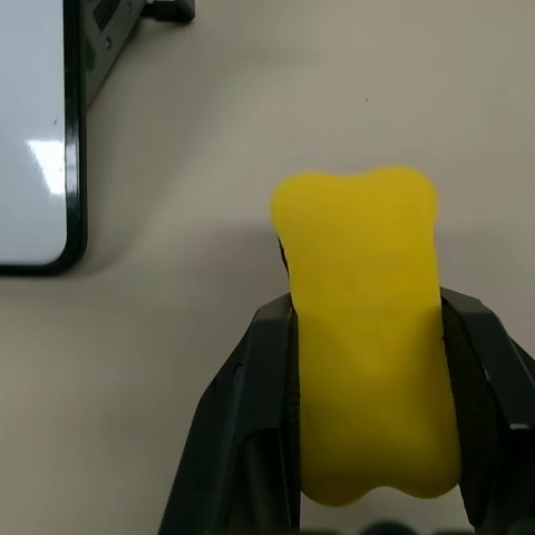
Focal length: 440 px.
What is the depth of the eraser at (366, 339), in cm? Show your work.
Actual size ~ 6.1 cm
Edge pixels: (351, 175), (380, 485)
Apparent size = sqrt((380 - 351)**2 + (485 - 175)**2) = 311 px
Distance = focal length * actual size / apparent size = 440 * 6.1 / 311 = 8.6 cm
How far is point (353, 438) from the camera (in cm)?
7.8
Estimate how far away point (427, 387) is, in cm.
8.0
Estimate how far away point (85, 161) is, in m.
0.133
